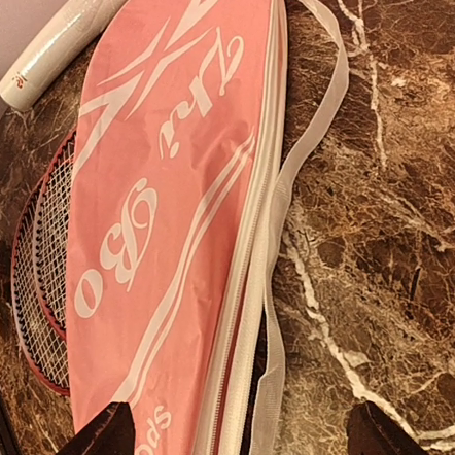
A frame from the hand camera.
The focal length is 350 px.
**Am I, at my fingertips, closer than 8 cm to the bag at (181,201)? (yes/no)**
no

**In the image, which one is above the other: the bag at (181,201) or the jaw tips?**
the bag at (181,201)

